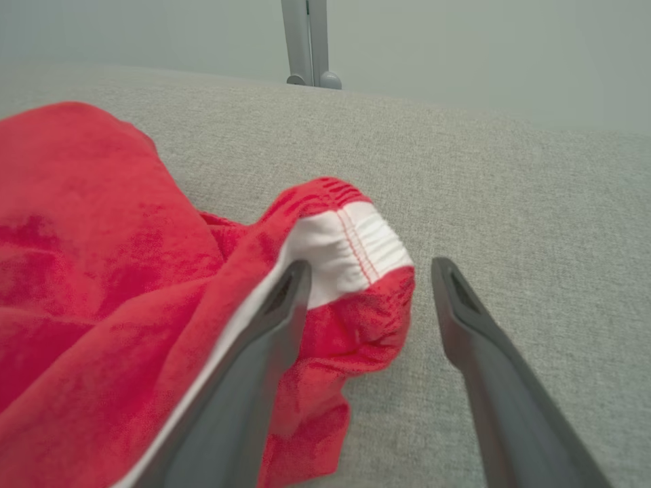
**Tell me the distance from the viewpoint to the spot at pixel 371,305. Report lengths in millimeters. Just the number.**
101

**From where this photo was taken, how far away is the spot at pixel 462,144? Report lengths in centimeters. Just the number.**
23.5

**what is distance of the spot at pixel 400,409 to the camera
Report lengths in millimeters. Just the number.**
121

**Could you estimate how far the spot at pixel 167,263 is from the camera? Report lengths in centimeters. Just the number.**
12.2

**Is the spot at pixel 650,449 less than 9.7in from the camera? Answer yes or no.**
yes

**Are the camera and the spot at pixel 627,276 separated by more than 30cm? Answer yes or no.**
no

